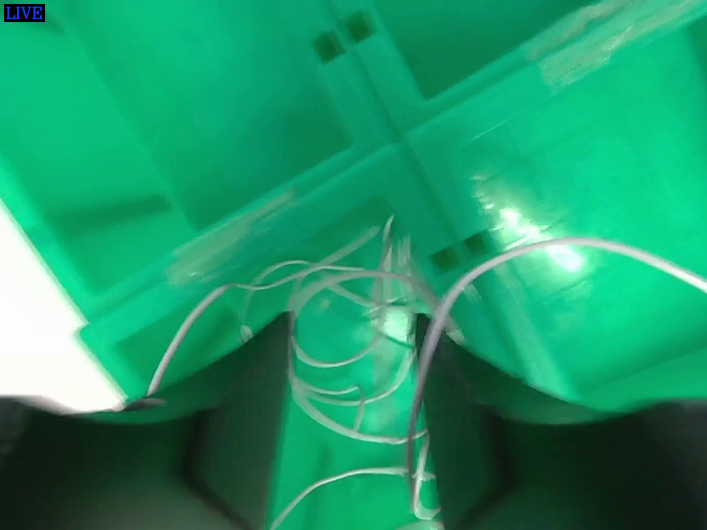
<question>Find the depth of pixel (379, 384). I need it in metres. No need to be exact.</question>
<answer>0.22</answer>
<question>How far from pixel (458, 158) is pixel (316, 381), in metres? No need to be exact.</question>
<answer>0.14</answer>
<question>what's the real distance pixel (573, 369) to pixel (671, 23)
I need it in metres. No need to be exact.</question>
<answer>0.15</answer>
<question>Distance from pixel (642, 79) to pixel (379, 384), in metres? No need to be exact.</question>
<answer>0.17</answer>
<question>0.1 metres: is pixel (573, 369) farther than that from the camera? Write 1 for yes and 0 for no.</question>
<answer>1</answer>
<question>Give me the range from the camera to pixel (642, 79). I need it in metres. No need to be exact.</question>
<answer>0.16</answer>
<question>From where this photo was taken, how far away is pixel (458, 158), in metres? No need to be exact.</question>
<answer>0.11</answer>
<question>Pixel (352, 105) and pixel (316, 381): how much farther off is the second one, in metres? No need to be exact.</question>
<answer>0.11</answer>
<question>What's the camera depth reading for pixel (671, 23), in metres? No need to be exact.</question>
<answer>0.10</answer>
